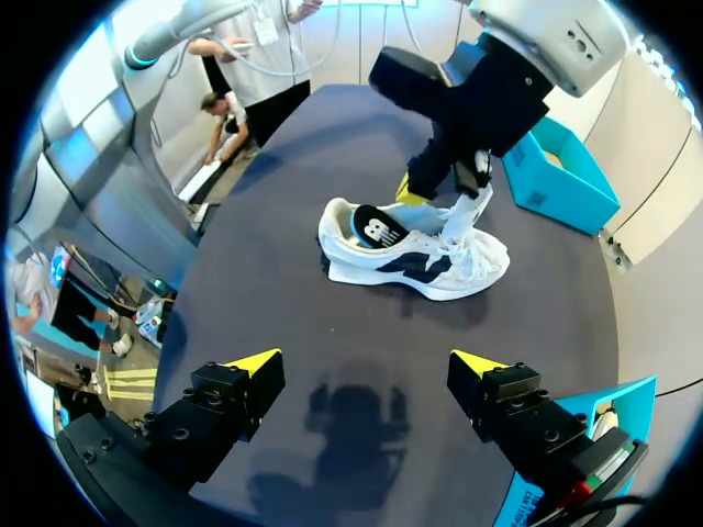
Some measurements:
Given the spot at pixel (255, 391) and the tongue at (469, 214), return the one closer to the camera.
Answer: spot at pixel (255, 391)
Ranking the spot at pixel (380, 133) and the spot at pixel (420, 224) by distance from the camera, which comes out farther?
Answer: spot at pixel (380, 133)
Along the viewing direction, how far away is the spot at pixel (443, 290), in centimeters? Roughly is fine. Just the number.
Answer: 32
Quick sanity check: the spot at pixel (352, 391) more than 20 cm out from the camera? (yes/no)
Answer: Yes.
Going by depth from the camera, is the spot at pixel (410, 410) the nearer one relative to the spot at pixel (519, 370)? (yes/no)
Answer: No.
